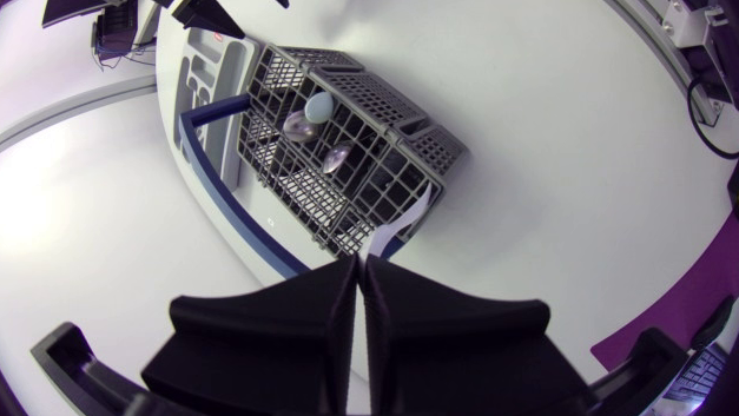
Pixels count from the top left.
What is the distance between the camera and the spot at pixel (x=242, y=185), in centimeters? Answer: 54.4 cm
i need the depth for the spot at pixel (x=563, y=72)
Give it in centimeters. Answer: 18.9 cm
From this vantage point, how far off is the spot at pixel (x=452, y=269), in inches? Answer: 14.0 in
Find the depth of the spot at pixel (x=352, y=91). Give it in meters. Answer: 0.224 m
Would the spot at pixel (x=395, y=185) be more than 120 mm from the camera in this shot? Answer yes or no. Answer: Yes
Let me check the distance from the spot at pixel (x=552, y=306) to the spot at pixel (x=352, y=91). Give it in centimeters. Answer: 37.3 cm
